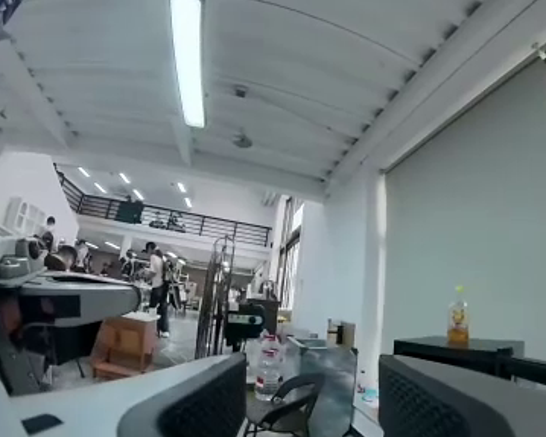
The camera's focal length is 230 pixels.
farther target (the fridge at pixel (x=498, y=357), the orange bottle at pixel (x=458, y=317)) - The orange bottle
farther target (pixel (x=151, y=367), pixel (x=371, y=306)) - Pixel (x=151, y=367)
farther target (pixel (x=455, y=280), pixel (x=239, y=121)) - Pixel (x=239, y=121)
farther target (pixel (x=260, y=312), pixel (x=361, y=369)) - Pixel (x=361, y=369)
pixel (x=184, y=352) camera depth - 10 feet
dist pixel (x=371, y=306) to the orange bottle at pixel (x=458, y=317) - 5 feet
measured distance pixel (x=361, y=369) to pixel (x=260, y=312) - 5 feet
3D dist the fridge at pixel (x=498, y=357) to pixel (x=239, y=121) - 10 feet
